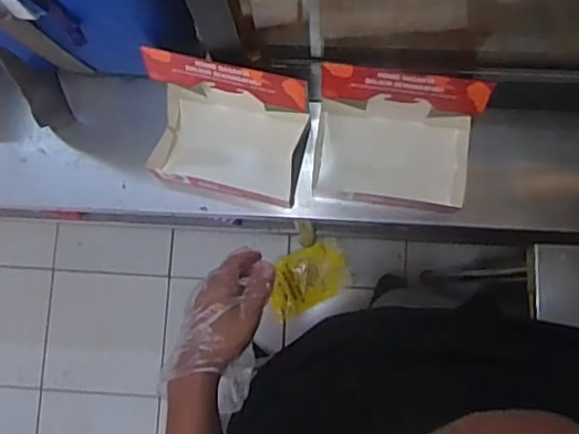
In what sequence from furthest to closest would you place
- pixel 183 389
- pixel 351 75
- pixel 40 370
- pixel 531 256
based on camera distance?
pixel 40 370 → pixel 531 256 → pixel 351 75 → pixel 183 389

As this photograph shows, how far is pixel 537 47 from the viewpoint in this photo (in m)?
0.63

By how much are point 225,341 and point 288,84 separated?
0.26m

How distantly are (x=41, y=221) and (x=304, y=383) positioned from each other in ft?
3.63

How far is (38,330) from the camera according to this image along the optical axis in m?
1.48

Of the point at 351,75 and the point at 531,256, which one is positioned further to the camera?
the point at 531,256

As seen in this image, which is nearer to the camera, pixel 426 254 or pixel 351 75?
pixel 351 75

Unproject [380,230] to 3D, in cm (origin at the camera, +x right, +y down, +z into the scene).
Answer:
(22.1, 3.4, 149.3)

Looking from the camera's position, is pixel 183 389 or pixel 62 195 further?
pixel 62 195

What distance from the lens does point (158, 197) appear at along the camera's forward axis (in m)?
0.77

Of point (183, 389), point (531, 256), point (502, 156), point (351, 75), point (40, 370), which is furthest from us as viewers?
point (40, 370)

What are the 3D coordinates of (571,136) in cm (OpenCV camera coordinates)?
(35.9, -10.2, 76.9)

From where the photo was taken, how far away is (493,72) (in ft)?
2.14

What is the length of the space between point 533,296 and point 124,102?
0.55 meters

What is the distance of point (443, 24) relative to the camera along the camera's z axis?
24.84 inches

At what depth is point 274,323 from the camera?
1464mm

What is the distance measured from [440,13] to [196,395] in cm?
44.2

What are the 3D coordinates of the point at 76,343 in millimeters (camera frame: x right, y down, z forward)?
(-504, 301, 1487)

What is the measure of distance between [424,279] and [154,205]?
908mm

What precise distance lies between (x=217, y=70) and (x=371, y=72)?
0.16 metres

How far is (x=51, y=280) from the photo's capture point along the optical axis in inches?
59.31

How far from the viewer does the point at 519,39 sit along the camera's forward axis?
2.058 feet

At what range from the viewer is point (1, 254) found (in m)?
1.52
